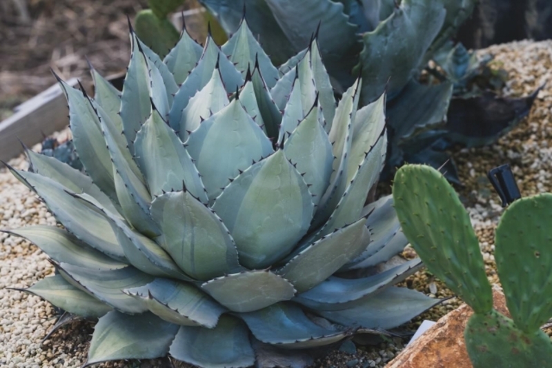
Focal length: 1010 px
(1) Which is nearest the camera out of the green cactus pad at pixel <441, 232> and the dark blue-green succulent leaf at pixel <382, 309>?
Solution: green cactus pad
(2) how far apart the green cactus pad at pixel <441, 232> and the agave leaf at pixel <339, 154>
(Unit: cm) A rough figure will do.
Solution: 27
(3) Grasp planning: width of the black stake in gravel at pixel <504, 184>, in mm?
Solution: 25
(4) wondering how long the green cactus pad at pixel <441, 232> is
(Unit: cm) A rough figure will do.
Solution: 16
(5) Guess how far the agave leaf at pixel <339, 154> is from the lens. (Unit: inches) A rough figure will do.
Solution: 48
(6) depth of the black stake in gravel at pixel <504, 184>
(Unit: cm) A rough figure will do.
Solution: 115
